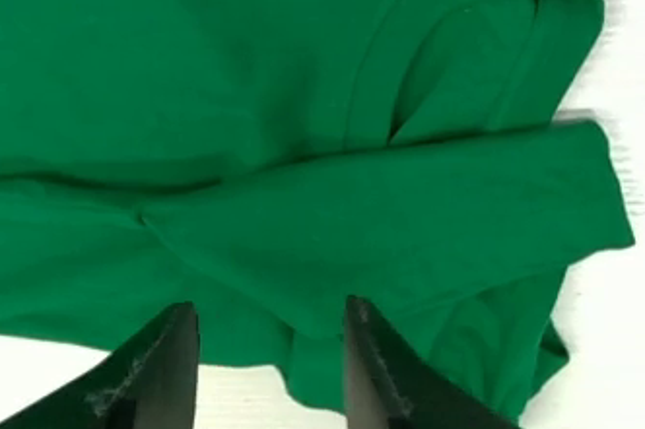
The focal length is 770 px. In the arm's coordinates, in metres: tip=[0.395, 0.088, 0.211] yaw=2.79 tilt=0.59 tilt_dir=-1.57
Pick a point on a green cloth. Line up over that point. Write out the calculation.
Green cloth: pixel (67, 39)
Going straight down, the gripper lands at: (382, 128)
Offset right in the image ≈ -0.134 m
Offset up in the image ≈ 0.035 m
Image right, in the arm's axes = (cos(yaw), sin(yaw)) = (cos(2.79), sin(2.79)) = (-0.939, 0.344)
Image up, in the arm's axes = (-sin(yaw), cos(yaw)) = (-0.344, -0.939)
Move = offset right × image right + offset up × image up = -0.134 × (-0.939, 0.344) + 0.035 × (-0.344, -0.939) = (0.114, -0.079) m
Target = tip + move = (0.395, 0.088) + (0.114, -0.079) = (0.509, 0.009) m
Distance to move = √(0.114² + (-0.079)²) = 0.139 m
Already lined up (within 0.02 m)? 0.139 ≥ 0.02, so no
